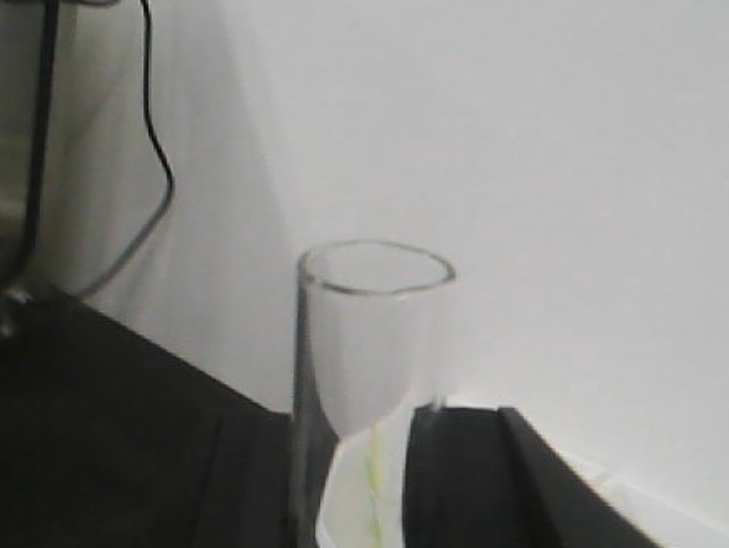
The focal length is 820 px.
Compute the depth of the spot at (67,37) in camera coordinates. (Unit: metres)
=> 0.92 m
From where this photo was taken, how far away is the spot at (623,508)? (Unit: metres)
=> 0.65 m
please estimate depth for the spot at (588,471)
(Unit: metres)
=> 0.68 m
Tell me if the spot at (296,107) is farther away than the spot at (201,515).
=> yes
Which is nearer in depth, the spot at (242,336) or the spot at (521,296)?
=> the spot at (521,296)
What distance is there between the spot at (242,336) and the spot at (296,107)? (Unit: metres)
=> 0.27 m
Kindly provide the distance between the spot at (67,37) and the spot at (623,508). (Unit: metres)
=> 0.75 m
